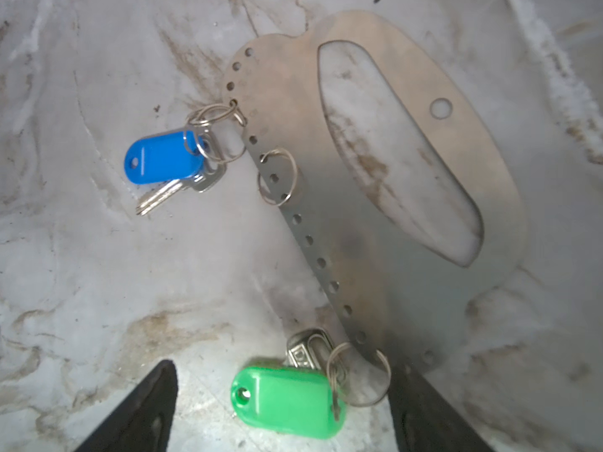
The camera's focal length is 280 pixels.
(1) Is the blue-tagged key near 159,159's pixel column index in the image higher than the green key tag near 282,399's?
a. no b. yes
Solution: a
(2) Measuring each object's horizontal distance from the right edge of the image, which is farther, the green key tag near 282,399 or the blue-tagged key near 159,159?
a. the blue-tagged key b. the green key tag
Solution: a
